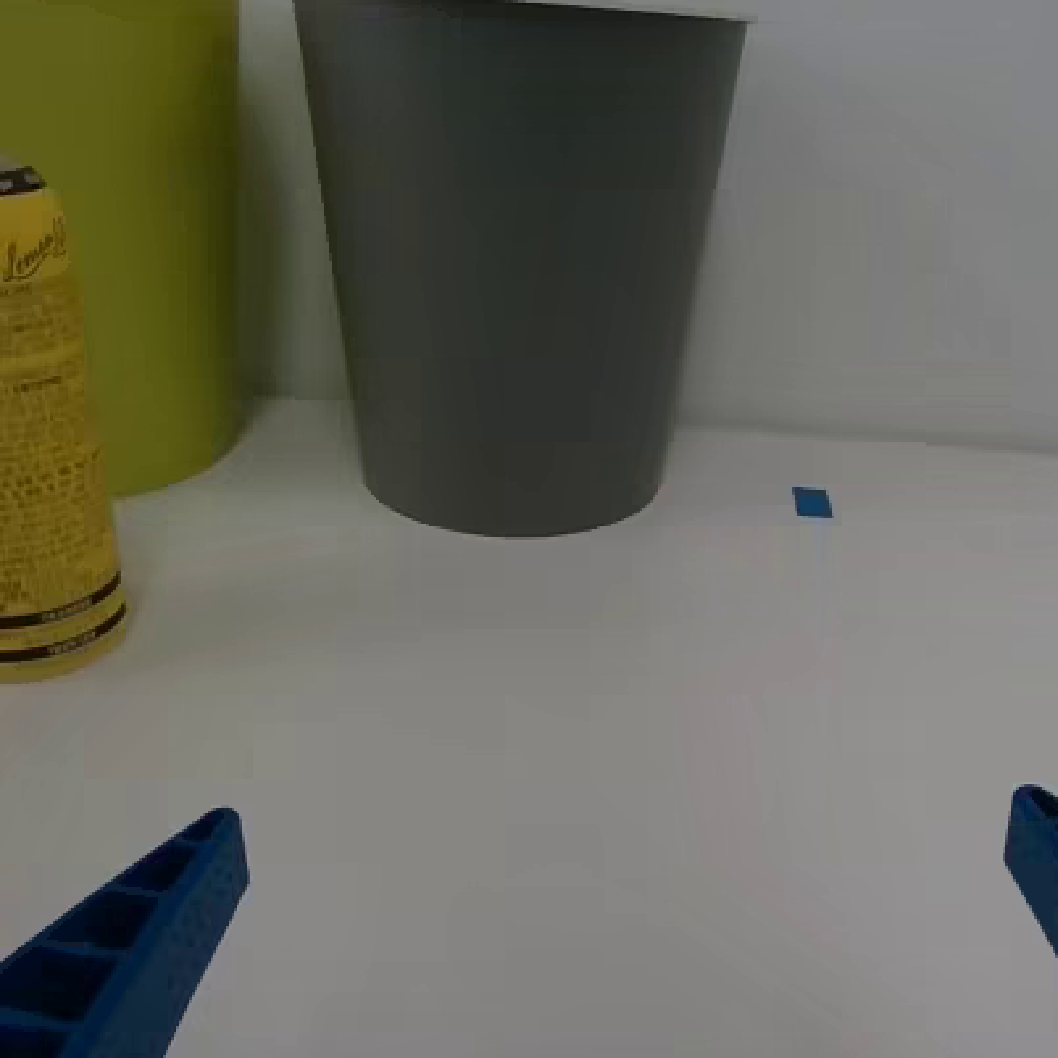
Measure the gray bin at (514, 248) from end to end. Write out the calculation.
Actual size ~ 22.4 cm
Edge pixels: (476, 530), (520, 3)
Size in pixels = sqrt((520 - 476)**2 + (530 - 3)**2) = 529 px
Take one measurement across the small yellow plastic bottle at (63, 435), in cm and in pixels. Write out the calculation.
Actual size ~ 15.5 cm
Edge pixels: (63, 217), (63, 672)
Size in pixels = 672 - 217 = 455 px
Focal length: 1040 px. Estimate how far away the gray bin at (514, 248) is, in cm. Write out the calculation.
Depth = focal length * actual size / size in pixels = 1040 * 22.4 / 529 = 44.0 cm
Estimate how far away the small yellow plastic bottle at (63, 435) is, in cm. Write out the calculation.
Depth = focal length * actual size / size in pixels = 1040 * 15.5 / 455 = 35.4 cm
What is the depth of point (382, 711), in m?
0.359
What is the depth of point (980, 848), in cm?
31.9
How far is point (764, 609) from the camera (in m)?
0.443
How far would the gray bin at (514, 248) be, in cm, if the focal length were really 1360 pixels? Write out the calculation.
Depth = focal length * actual size / size in pixels = 1360 * 22.4 / 529 = 57.6 cm
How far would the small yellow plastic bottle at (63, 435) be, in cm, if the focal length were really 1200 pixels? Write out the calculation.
Depth = focal length * actual size / size in pixels = 1200 * 15.5 / 455 = 40.9 cm
